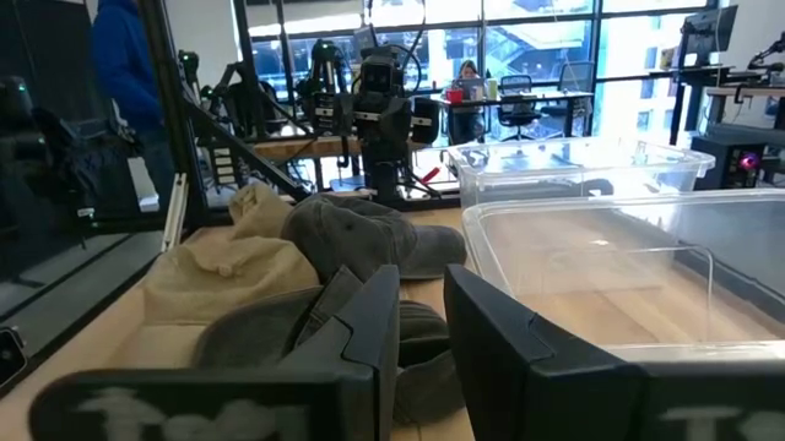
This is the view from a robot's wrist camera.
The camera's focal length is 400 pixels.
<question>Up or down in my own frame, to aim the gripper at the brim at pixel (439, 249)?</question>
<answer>Move down.</answer>
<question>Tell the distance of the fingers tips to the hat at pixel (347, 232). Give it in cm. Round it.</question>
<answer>Distance is 35 centimeters.</answer>
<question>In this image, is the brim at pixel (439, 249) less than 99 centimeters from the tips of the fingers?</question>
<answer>yes</answer>
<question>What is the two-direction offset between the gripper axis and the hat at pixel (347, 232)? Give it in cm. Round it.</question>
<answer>You'd move 6 centimeters left and 12 centimeters down.</answer>
